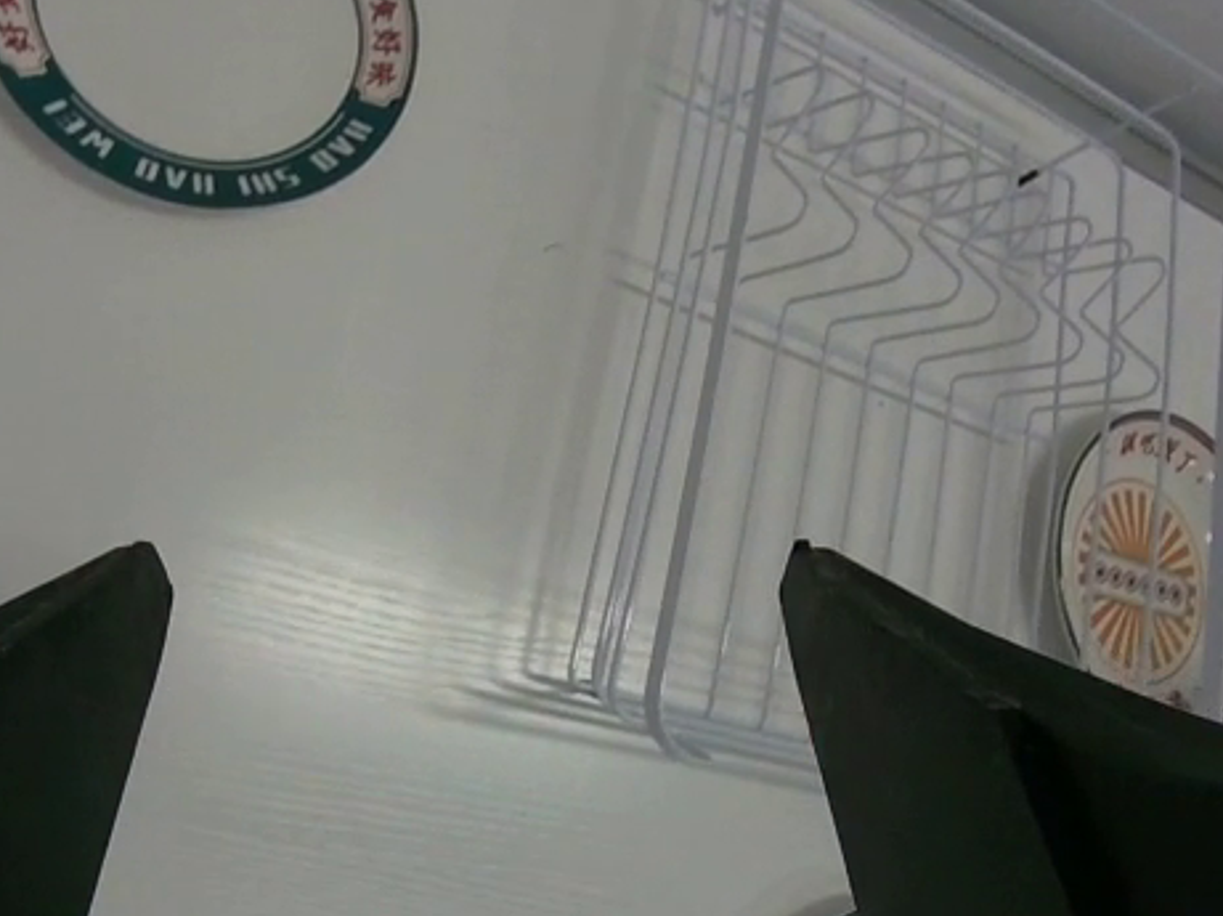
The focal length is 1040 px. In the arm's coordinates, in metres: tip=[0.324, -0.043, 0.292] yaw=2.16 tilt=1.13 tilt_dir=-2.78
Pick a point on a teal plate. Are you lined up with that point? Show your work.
Teal plate: at (192, 9)
Spot straight below the gripper: (175, 623)
Offset right in the picture ~ -0.011 m
Offset up in the picture ~ 0.252 m
Picture right, in the arm's axes = (cos(yaw), sin(yaw)) = (cos(2.16), sin(2.16)) = (-0.556, 0.831)
Picture up, in the arm's axes = (-sin(yaw), cos(yaw)) = (-0.831, -0.556)
Move = offset right * picture right + offset up * picture up = -0.011 * (-0.556, 0.831) + 0.252 * (-0.831, -0.556) = (-0.203, -0.149) m
Goal = tip + move = (0.324, -0.043) + (-0.203, -0.149) = (0.121, -0.192) m
Distance to move = sqrt((-0.203)**2 + (-0.149)**2) = 0.252 m
Lined up (within 0.02 m)? 0.252 >= 0.02, so no
